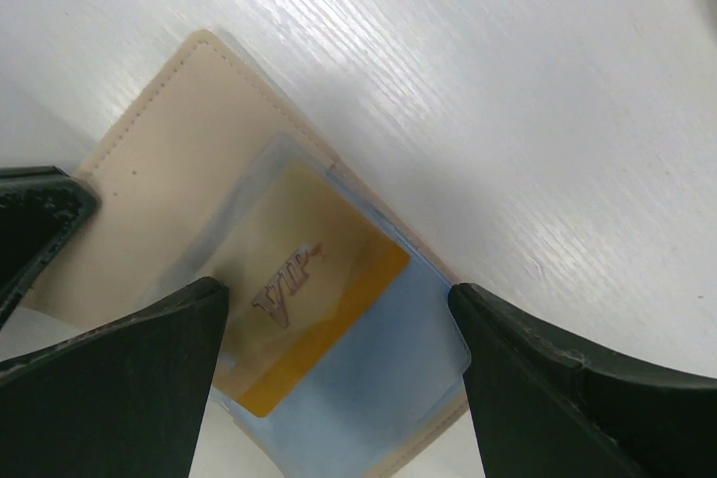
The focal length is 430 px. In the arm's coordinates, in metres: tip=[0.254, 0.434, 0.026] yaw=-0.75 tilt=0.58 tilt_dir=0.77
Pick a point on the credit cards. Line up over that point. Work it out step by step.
Credit cards: pixel (325, 308)
Spot straight below the gripper: (338, 289)
Gap right in the picture ≈ -0.004 m
Gap up in the picture ≈ -0.006 m
Picture right, in the arm's axes = (cos(yaw), sin(yaw)) = (cos(-0.75), sin(-0.75)) = (0.732, -0.682)
Picture up, in the arm's axes = (-sin(yaw), cos(yaw)) = (0.682, 0.732)
Move = gap right · picture right + gap up · picture up = -0.004 · (0.732, -0.682) + (-0.006) · (0.682, 0.732) = (-0.007, -0.002) m
Goal = tip + move = (0.254, 0.434) + (-0.007, -0.002) = (0.247, 0.432) m
Distance to move = √((-0.007)² + (-0.002)²) = 0.007 m
Already lined up (within 0.02 m)? 0.007 < 0.02, so yes
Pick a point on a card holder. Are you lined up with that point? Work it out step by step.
Card holder: pixel (154, 179)
Spot straight below the gripper: (338, 289)
Gap right in the picture ≈ -0.062 m
Gap up in the picture ≈ 0.038 m
Picture right, in the arm's axes = (cos(yaw), sin(yaw)) = (cos(-0.75), sin(-0.75)) = (0.732, -0.682)
Picture up, in the arm's axes = (-sin(yaw), cos(yaw)) = (0.682, 0.732)
Move = gap right · picture right + gap up · picture up = -0.062 · (0.732, -0.682) + 0.038 · (0.682, 0.732) = (-0.019, 0.070) m
Goal = tip + move = (0.254, 0.434) + (-0.019, 0.070) = (0.235, 0.504) m
Distance to move = √((-0.019)² + 0.070²) = 0.073 m
Lined up (within 0.02 m)? 0.073 ≥ 0.02, so no
